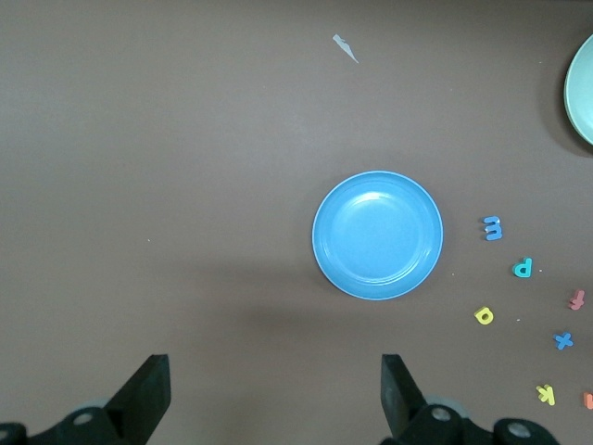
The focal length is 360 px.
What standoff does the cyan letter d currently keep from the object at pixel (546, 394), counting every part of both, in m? 0.184 m
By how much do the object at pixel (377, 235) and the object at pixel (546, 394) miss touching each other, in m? 0.271 m
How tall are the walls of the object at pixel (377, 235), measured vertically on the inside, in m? 0.017 m
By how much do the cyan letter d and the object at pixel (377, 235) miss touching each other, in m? 0.126 m
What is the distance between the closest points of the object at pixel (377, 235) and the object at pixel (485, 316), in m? 0.107 m
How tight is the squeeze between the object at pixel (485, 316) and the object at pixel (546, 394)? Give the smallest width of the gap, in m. 0.138 m
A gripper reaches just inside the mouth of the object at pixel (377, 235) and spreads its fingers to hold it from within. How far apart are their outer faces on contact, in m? 0.186 m
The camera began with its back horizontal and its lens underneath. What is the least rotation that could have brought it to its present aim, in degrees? 5°
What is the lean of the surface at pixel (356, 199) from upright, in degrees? 83°
